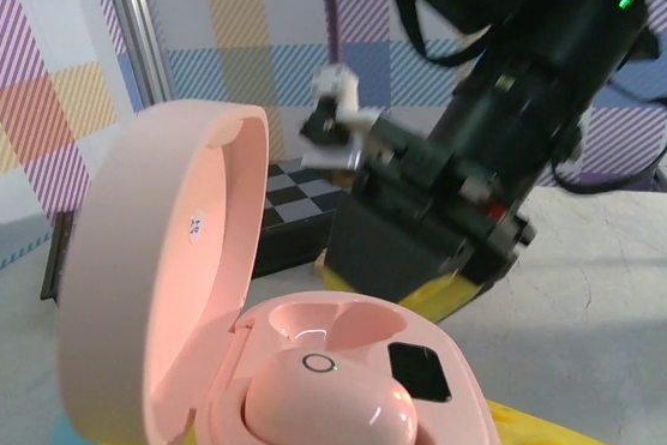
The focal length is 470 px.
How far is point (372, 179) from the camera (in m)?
0.217
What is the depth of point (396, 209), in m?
0.209
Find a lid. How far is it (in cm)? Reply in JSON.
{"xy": [161, 257], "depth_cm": 4.3}
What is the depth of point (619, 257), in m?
0.442
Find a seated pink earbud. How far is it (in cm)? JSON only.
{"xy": [316, 406], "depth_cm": 5.4}
